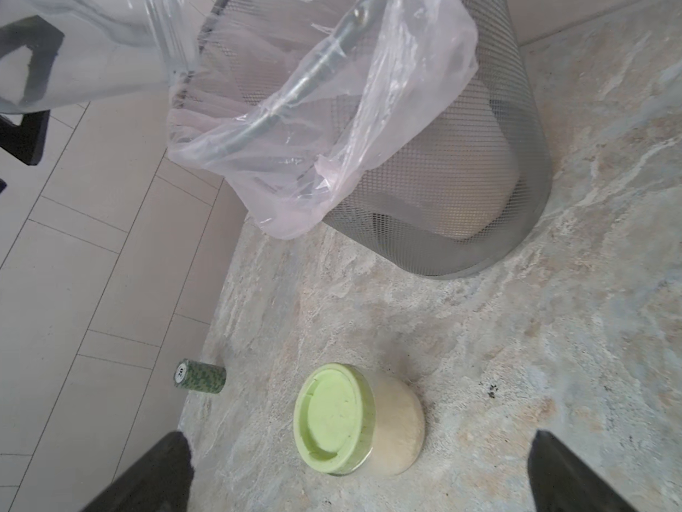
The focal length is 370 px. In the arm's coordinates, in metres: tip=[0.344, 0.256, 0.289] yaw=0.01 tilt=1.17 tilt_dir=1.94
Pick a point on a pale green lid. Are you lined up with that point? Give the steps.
Pale green lid: at (334, 412)
Spot straight below the gripper: (584, 481)
Error right in the image ≈ -0.158 m
Error up in the image ≈ 0.045 m
Image right, in the arm's axes = (cos(yaw), sin(yaw)) = (cos(0.01), sin(0.01)) = (1.000, 0.010)
Image up, in the arm's axes = (-sin(yaw), cos(yaw)) = (-0.010, 1.000)
Move = error right × image right + error up × image up = -0.158 × (1.000, 0.010) + 0.045 × (-0.010, 1.000) = (-0.158, 0.043) m
New position = tip + move = (0.344, 0.256) + (-0.158, 0.043) = (0.186, 0.299) m
Length of the move = √((-0.158)² + 0.043²) = 0.164 m
Lined up (within 0.02 m)? 0.164 ≥ 0.02, so no
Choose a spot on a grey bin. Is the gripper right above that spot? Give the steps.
Grey bin: at (444, 209)
Spot straight below the gripper: (584, 481)
Error right in the image ≈ -0.038 m
Error up in the image ≈ 0.192 m
Image right, in the arm's axes = (cos(yaw), sin(yaw)) = (cos(0.01), sin(0.01)) = (1.000, 0.010)
Image up, in the arm's axes = (-sin(yaw), cos(yaw)) = (-0.010, 1.000)
Move = error right × image right + error up × image up = -0.038 × (1.000, 0.010) + 0.192 × (-0.010, 1.000) = (-0.040, 0.192) m
New position = tip + move = (0.344, 0.256) + (-0.040, 0.192) = (0.304, 0.448) m
Length of the move = √((-0.040)² + 0.192²) = 0.196 m
Lined up (within 0.02 m)? 0.196 ≥ 0.02, so no
